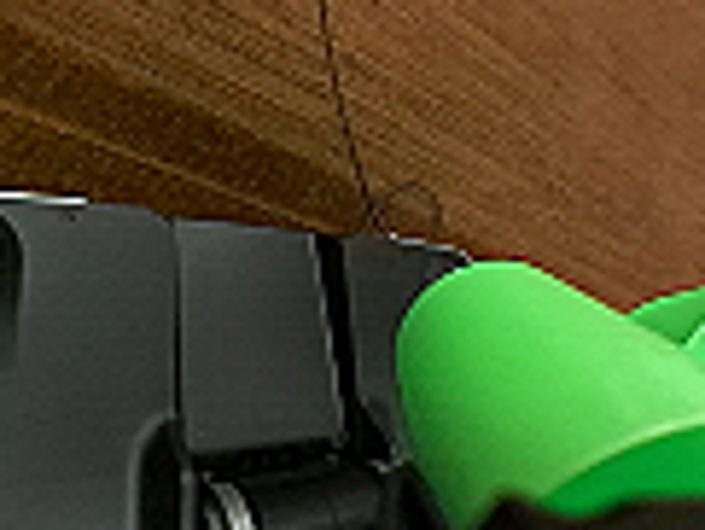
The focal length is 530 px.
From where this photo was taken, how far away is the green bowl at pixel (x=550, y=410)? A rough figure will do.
About 0.16 m.
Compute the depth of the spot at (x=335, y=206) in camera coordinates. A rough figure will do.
About 0.95 m.
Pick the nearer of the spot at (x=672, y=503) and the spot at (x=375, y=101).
The spot at (x=672, y=503).
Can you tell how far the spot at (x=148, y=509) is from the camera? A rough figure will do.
About 0.40 m.
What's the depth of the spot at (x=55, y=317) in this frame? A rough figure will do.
About 0.41 m.
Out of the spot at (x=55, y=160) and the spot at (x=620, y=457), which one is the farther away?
The spot at (x=55, y=160).
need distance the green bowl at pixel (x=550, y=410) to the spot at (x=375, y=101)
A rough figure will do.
About 0.95 m.
